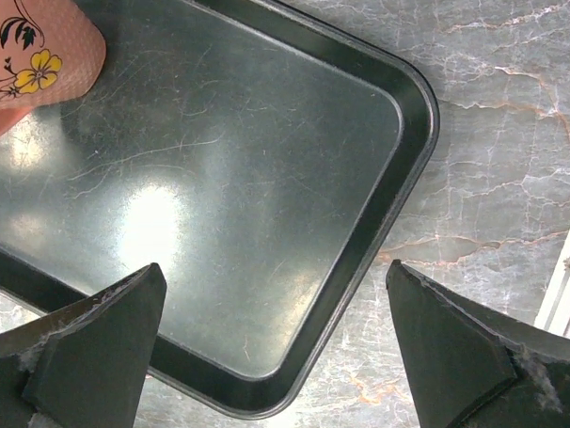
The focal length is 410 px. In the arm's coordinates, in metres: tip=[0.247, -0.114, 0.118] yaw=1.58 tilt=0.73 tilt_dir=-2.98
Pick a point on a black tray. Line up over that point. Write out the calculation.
Black tray: at (227, 168)
Spot straight below the gripper: (301, 223)
Gap right in the picture: about -0.048 m
Gap up in the picture: about 0.034 m
Picture right, in the arm's axes = (cos(yaw), sin(yaw)) = (cos(1.58), sin(1.58)) = (-0.009, 1.000)
Picture up, in the arm's axes = (-sin(yaw), cos(yaw)) = (-1.000, -0.009)
Move = gap right * picture right + gap up * picture up = -0.048 * (-0.009, 1.000) + 0.034 * (-1.000, -0.009) = (-0.034, -0.048) m
New position = tip + move = (0.247, -0.114) + (-0.034, -0.048) = (0.213, -0.162) m
Length of the move = sqrt((-0.034)^2 + (-0.048)^2) = 0.059 m
Lined up before the move (within 0.02 m)? 0.059 >= 0.02, so no
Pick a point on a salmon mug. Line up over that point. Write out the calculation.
Salmon mug: at (3, 56)
Spot straight below the gripper: (301, 223)
Gap right in the picture: about -0.117 m
Gap up in the picture: about 0.083 m
Picture right, in the arm's axes = (cos(yaw), sin(yaw)) = (cos(1.58), sin(1.58)) = (-0.009, 1.000)
Picture up, in the arm's axes = (-sin(yaw), cos(yaw)) = (-1.000, -0.009)
Move = gap right * picture right + gap up * picture up = -0.117 * (-0.009, 1.000) + 0.083 * (-1.000, -0.009) = (-0.082, -0.118) m
New position = tip + move = (0.247, -0.114) + (-0.082, -0.118) = (0.165, -0.232) m
Length of the move = sqrt((-0.082)^2 + (-0.118)^2) = 0.144 m
Lined up before the move (within 0.02 m)? 0.144 >= 0.02, so no
